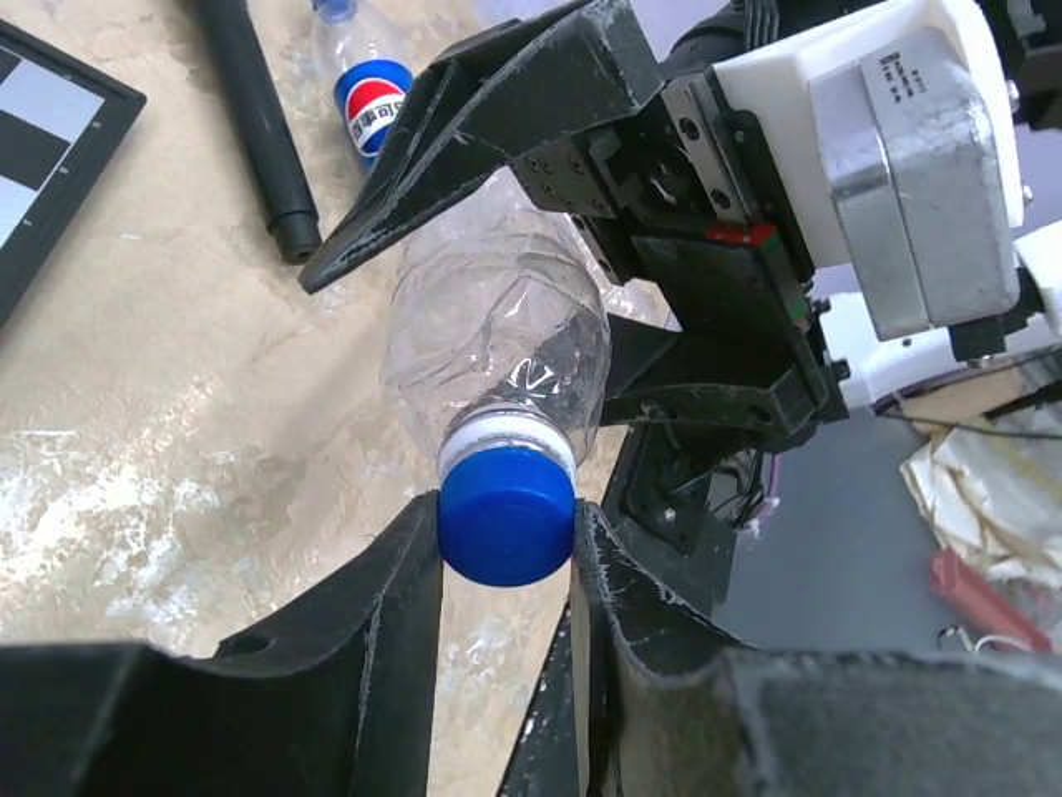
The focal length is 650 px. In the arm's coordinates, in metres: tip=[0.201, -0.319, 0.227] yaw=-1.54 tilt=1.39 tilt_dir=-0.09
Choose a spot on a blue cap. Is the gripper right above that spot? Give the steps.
Blue cap: at (506, 498)
Going straight down, the gripper lands at: (505, 510)
Gap right in the image ≈ -0.011 m
Gap up in the image ≈ -0.006 m
Image right, in the arm's axes = (cos(yaw), sin(yaw)) = (cos(-1.54), sin(-1.54)) = (0.031, -1.000)
Image up, in the arm's axes = (-sin(yaw), cos(yaw)) = (1.000, 0.031)
Move = gap right × image right + gap up × image up = -0.011 × (0.031, -1.000) + (-0.006) × (1.000, 0.031) = (-0.006, 0.011) m
New position = tip + move = (0.201, -0.319) + (-0.006, 0.011) = (0.195, -0.308) m
Distance to move = √((-0.006)² + 0.011²) = 0.013 m
Lined up (within 0.02 m)? 0.013 < 0.02, so yes
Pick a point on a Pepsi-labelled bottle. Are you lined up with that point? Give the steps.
Pepsi-labelled bottle: at (359, 48)
Going straight down, the gripper lands at: (505, 510)
Gap right in the image ≈ -0.028 m
Gap up in the image ≈ 0.379 m
Image right, in the arm's axes = (cos(yaw), sin(yaw)) = (cos(-1.54), sin(-1.54)) = (0.031, -1.000)
Image up, in the arm's axes = (-sin(yaw), cos(yaw)) = (1.000, 0.031)
Move = gap right × image right + gap up × image up = -0.028 × (0.031, -1.000) + 0.379 × (1.000, 0.031) = (0.378, 0.040) m
New position = tip + move = (0.201, -0.319) + (0.378, 0.040) = (0.579, -0.279) m
Distance to move = √(0.378² + 0.040²) = 0.380 m
Lined up (within 0.02 m)? 0.380 ≥ 0.02, so no
